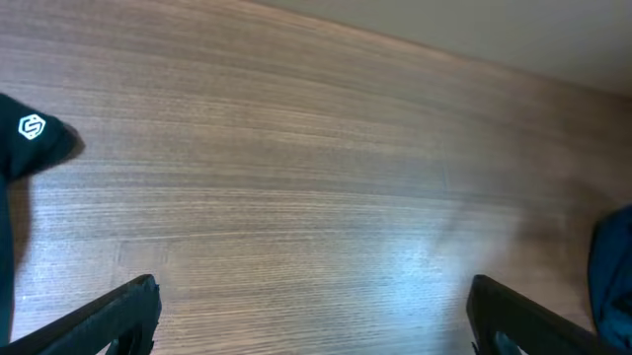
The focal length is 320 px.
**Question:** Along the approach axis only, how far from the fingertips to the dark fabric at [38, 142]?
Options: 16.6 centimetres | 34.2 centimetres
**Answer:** 16.6 centimetres

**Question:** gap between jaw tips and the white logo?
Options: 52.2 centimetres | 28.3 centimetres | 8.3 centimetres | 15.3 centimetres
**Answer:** 28.3 centimetres

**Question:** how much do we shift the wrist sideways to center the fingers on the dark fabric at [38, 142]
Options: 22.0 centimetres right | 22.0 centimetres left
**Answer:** 22.0 centimetres left

